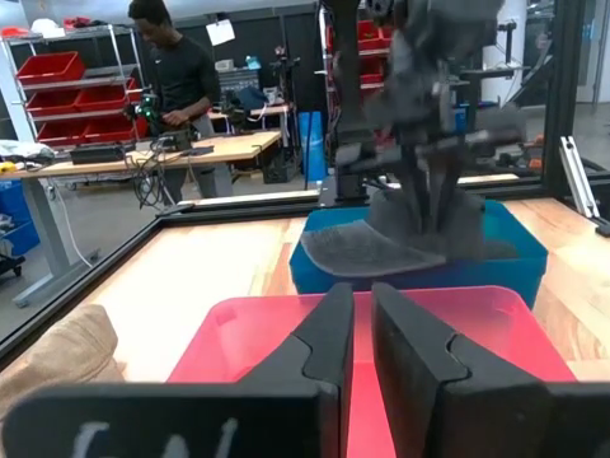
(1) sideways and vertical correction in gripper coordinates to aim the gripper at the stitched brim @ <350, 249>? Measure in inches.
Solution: Right 0.5 inches, then down 3.7 inches.
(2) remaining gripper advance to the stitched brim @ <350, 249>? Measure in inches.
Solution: Roughly 10.6 inches.
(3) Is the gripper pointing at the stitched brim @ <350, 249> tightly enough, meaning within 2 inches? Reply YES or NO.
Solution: NO.
